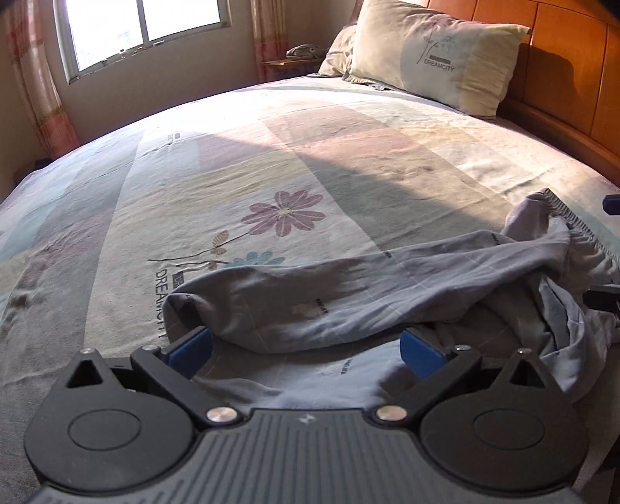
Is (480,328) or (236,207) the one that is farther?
(236,207)

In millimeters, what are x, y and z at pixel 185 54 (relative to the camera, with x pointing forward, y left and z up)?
(1685, 948, 1618)

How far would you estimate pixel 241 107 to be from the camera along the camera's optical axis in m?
0.845

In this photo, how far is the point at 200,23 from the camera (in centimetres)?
162.4

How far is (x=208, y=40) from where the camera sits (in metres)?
1.687

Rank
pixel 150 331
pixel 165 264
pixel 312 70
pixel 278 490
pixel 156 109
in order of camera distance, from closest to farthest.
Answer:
pixel 278 490, pixel 150 331, pixel 165 264, pixel 312 70, pixel 156 109

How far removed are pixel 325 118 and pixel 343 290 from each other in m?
0.538

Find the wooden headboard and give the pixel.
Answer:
(561, 58)

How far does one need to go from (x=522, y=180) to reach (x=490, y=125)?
1.080 feet

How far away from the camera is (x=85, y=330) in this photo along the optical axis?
24.8cm

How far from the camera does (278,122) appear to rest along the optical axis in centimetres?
65.5

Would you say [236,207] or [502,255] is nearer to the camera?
[502,255]

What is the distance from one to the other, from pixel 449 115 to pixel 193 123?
75.9cm

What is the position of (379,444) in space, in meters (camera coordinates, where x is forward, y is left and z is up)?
(0.050, -0.015, -0.038)

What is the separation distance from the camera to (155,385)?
0.070 meters

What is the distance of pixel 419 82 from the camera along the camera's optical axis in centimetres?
75.1

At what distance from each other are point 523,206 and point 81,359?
454 mm

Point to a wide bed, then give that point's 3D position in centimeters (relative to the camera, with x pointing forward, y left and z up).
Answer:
(271, 154), at (50.6, 6.6, 19.7)

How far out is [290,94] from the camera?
0.945 meters
